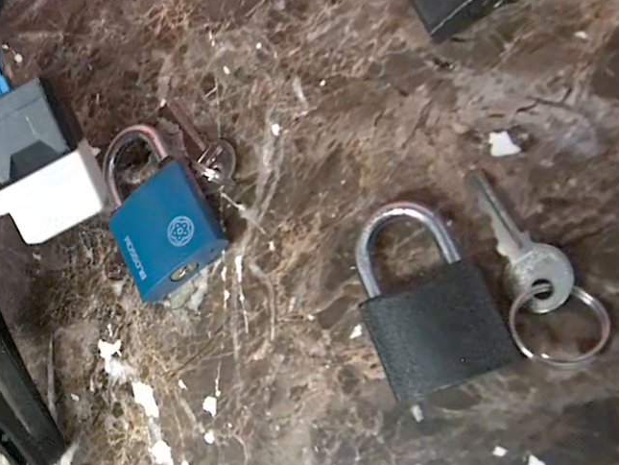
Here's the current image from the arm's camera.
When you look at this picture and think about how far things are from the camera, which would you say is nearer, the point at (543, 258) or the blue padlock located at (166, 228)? The point at (543, 258)
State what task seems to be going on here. The task seems to involve handling padlocks and their keys, perhaps picking them up or matching them.
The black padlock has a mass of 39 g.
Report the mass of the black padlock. The black padlock has a mass of 39 g.
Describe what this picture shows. A blue padlock and a black padlock lie with keys beside them on a brown, marbled surface dotted with white flecks, with parts of black and white objects at the edges.
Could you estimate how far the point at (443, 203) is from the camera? 21.1 centimetres
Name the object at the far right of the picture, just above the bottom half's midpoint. It is a silver key attached to a metal ring.
